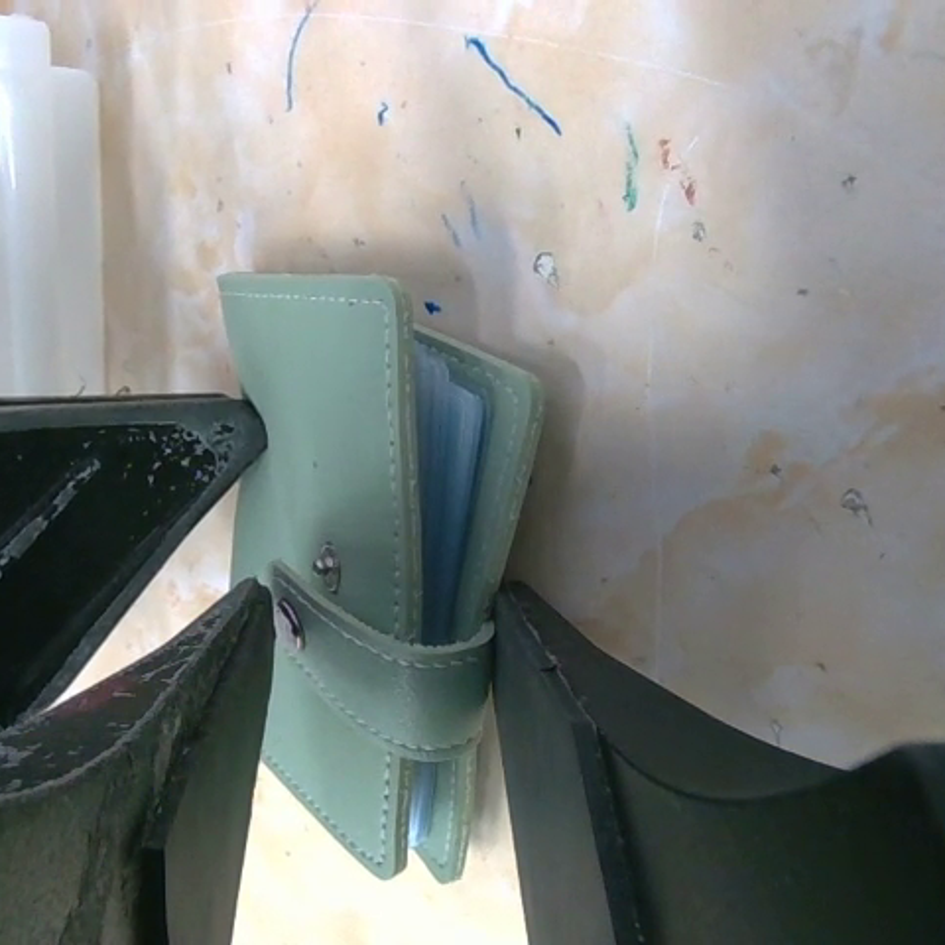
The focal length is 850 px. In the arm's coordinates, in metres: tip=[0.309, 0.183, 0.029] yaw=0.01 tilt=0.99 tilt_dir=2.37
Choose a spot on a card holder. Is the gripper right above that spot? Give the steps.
Card holder: at (375, 703)
Going straight down, the gripper lands at: (385, 595)
Gap right in the picture ≈ 0.008 m
Gap up in the picture ≈ -0.014 m
Picture right, in the arm's axes = (cos(yaw), sin(yaw)) = (cos(0.01), sin(0.01)) = (1.000, 0.010)
Picture up, in the arm's axes = (-sin(yaw), cos(yaw)) = (-0.010, 1.000)
Move = gap right × picture right + gap up × picture up = 0.008 × (1.000, 0.010) + (-0.014) × (-0.010, 1.000) = (0.008, -0.014) m
New position = tip + move = (0.309, 0.183) + (0.008, -0.014) = (0.317, 0.169) m
Distance to move = √(0.008² + (-0.014)²) = 0.016 m
Lined up (within 0.02 m)? 0.016 < 0.02, so yes
